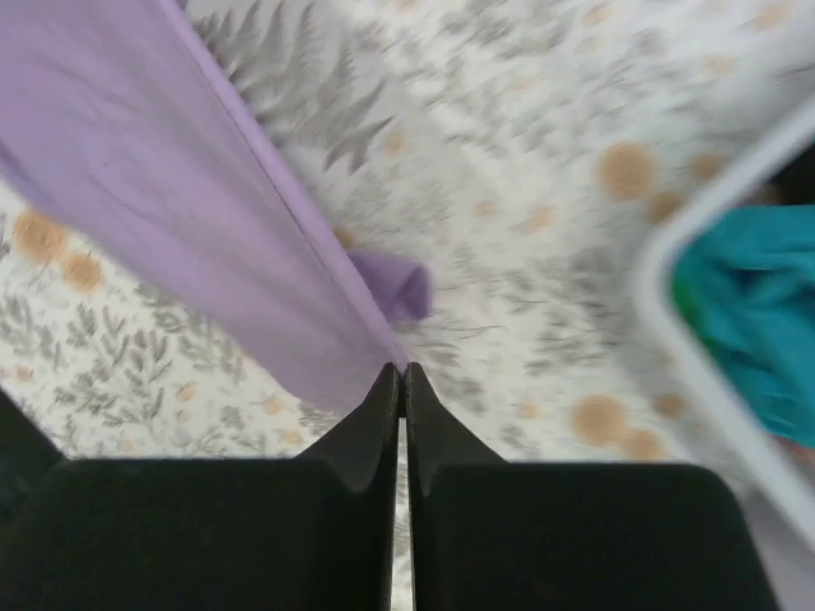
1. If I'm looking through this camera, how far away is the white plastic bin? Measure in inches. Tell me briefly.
10.5 inches.
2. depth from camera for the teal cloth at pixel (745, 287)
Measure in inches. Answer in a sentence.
It's 11.2 inches away.
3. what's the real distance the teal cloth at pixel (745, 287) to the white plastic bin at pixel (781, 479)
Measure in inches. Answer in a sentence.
I'd say 4.2 inches.
